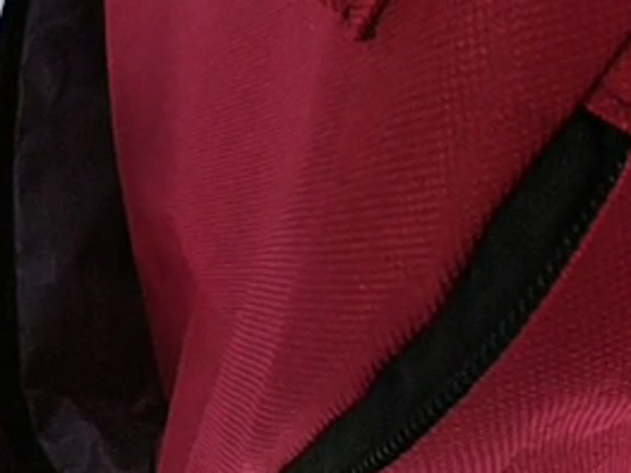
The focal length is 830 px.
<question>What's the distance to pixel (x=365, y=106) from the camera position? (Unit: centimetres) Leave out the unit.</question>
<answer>9.9</answer>
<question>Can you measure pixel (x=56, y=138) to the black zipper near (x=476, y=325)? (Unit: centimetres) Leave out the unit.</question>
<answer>20.9</answer>
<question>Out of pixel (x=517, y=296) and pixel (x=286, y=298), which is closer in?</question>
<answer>pixel (x=517, y=296)</answer>
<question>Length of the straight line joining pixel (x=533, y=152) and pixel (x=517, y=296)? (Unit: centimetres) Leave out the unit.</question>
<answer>1.6</answer>
